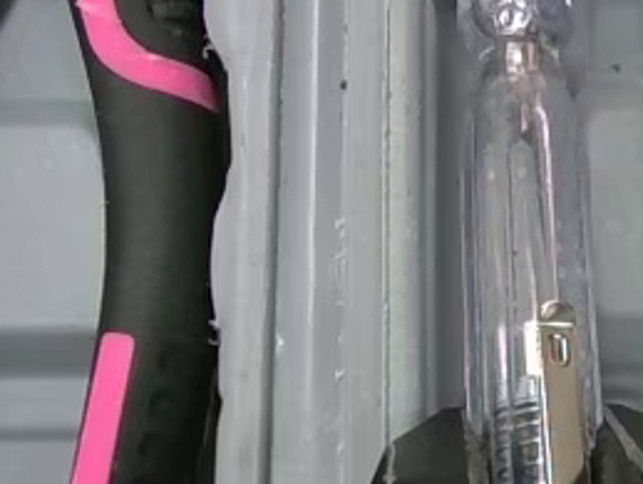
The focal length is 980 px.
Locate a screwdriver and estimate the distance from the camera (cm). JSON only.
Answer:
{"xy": [515, 145], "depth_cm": 10.6}

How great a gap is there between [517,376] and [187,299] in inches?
1.45

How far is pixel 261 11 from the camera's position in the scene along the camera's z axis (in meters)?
0.114

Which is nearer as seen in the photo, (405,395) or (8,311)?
(405,395)

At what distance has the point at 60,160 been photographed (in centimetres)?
12.6

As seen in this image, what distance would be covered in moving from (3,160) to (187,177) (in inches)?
1.12

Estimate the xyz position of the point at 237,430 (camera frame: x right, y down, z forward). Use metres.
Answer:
(-0.009, 0.019, 0.103)

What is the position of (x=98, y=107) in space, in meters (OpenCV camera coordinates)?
(-0.024, -0.014, 0.117)

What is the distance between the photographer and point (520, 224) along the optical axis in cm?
10.3

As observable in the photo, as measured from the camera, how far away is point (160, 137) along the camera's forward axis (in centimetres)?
11.3

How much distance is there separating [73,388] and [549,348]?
0.188 feet

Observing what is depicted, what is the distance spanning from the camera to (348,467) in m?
0.099

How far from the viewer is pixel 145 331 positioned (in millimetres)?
109

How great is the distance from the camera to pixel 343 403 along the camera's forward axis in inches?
4.02

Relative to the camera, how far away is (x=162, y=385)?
107 mm

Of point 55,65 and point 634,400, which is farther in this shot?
point 55,65

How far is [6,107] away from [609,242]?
75mm
